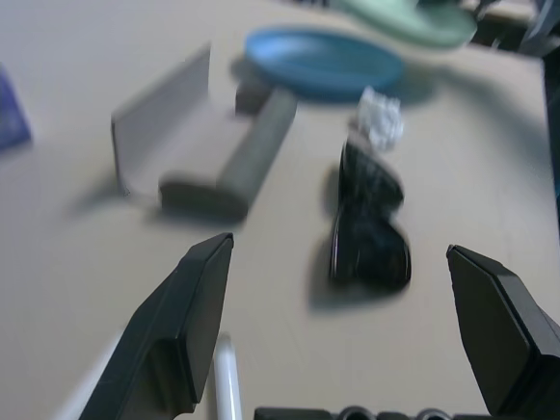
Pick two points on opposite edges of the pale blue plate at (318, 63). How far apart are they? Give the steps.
True span ≈ 17.6 cm
Endpoints: (246, 51), (399, 77)
Apparent span = √((399 - 246)² + (77 - 51)²) = 155 px
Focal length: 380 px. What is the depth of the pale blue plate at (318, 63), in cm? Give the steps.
Distance = focal length · true span / apparent span = 380 · 17.6 / 155 = 43.1 cm
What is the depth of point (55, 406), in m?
0.153
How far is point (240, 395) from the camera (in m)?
0.166
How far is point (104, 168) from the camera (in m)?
0.275
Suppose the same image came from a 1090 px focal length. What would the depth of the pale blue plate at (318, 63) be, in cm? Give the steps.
Distance = focal length · true span / apparent span = 1090 · 17.6 / 155 = 123.8 cm
